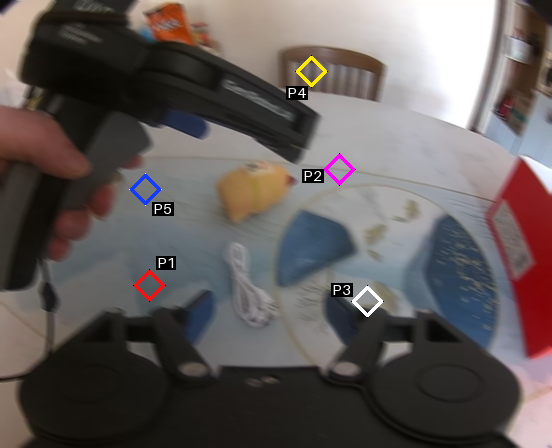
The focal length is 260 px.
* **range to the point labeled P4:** 0.979 m.
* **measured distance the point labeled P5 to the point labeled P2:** 0.257 m.
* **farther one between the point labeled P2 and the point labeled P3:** The point labeled P2.
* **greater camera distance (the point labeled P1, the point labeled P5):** The point labeled P5.
